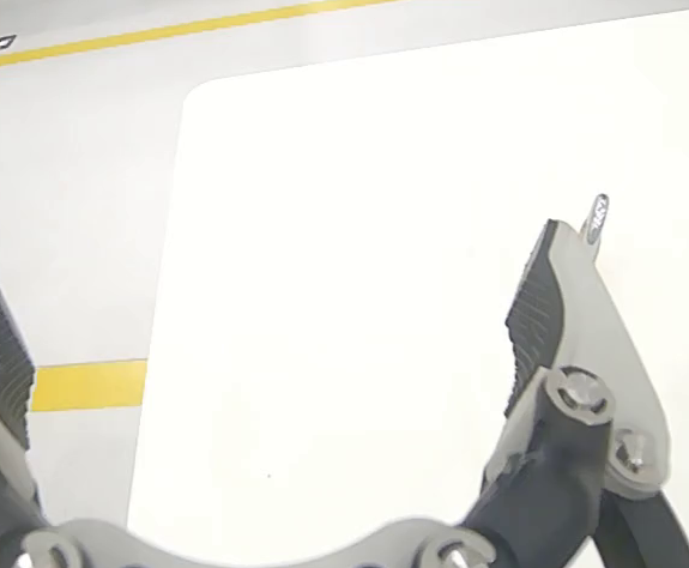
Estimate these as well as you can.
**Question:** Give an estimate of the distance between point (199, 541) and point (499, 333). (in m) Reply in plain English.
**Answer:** I get 0.184 m.

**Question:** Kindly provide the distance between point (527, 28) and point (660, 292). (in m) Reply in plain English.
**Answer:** ~1.618 m

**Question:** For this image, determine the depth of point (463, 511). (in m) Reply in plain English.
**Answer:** 0.277 m, roughly.

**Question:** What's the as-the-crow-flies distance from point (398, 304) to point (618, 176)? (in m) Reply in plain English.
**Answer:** Approximately 0.174 m.

